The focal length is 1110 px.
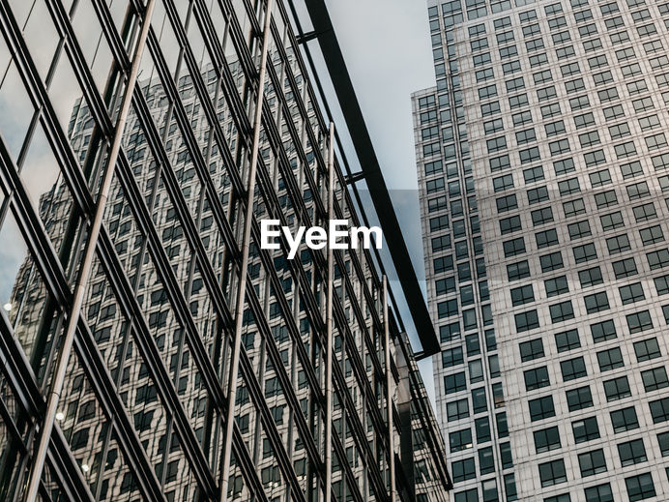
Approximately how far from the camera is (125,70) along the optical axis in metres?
28.1

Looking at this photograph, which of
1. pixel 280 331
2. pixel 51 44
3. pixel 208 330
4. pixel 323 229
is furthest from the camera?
pixel 323 229

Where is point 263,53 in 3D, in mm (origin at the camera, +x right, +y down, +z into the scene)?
(-2669, -7448, 42114)

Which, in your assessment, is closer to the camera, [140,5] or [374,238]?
[140,5]

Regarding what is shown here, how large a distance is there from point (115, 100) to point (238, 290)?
7.69 meters

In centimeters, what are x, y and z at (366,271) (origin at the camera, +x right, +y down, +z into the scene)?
(150, 93, 5133)

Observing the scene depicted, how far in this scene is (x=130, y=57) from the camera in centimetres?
2877

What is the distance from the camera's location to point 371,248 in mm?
53830

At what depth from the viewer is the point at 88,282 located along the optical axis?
23.3 meters

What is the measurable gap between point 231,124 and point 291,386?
8715 mm

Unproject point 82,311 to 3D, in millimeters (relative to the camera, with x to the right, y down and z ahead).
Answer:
(-5123, 1239, 23136)

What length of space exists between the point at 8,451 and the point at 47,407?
1.35m

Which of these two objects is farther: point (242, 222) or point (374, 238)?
point (374, 238)

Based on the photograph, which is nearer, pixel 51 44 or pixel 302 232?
pixel 51 44

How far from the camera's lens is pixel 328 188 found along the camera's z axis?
156 feet

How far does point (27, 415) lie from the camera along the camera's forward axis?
20.3 meters

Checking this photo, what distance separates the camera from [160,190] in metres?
28.6

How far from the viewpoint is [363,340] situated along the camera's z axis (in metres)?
47.9

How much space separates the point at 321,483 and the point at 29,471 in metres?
17.8

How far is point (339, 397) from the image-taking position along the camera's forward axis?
41.5 metres

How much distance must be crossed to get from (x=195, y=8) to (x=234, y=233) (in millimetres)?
7513

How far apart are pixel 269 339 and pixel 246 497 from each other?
6208mm

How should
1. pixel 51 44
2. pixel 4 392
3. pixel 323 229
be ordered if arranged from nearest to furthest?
pixel 4 392
pixel 51 44
pixel 323 229
